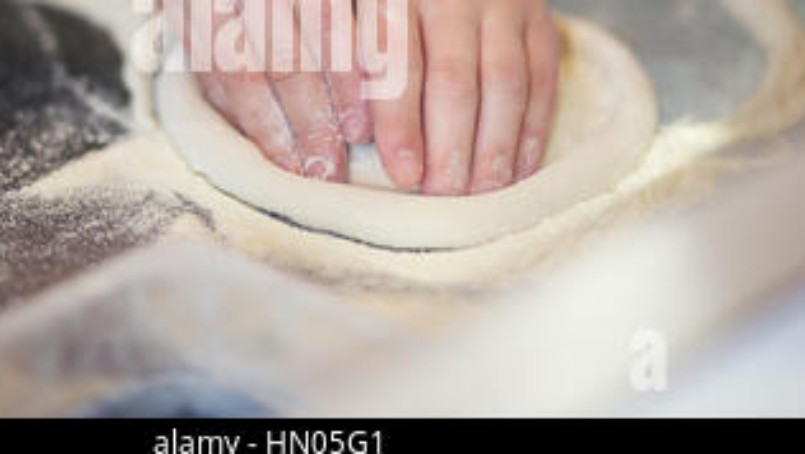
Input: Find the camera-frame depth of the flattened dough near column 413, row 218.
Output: About 72.4 centimetres from the camera.
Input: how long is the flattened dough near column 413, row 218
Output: That's around 18.0 centimetres.
